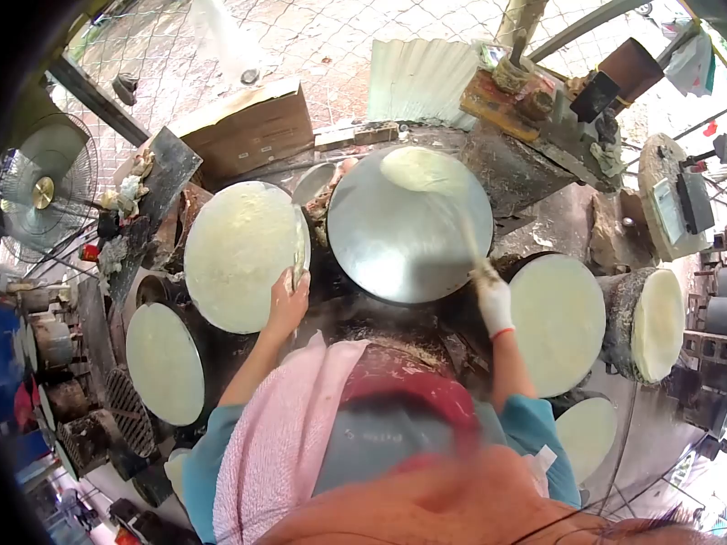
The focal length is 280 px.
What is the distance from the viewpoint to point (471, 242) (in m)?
0.58

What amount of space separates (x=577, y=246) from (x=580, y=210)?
9.94 inches

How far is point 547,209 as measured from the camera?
1326 mm

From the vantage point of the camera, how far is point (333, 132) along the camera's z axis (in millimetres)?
1415

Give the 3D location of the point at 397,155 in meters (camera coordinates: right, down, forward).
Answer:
(0.076, -0.286, 0.635)

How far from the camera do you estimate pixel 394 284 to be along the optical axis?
63.0cm

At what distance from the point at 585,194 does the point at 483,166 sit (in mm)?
1138

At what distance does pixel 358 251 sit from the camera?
638mm

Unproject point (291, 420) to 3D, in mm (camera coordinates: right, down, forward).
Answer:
(-68, 129, 217)

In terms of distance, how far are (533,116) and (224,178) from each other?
1.64m

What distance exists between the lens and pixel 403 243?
0.62 meters

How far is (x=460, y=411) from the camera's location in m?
0.28

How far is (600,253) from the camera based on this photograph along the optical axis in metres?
1.15

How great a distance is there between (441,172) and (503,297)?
0.32 meters

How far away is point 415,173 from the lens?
0.61m

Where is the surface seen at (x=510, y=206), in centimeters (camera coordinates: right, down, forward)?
(50.4, -23.8, 86.3)

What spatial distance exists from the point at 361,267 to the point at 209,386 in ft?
1.86
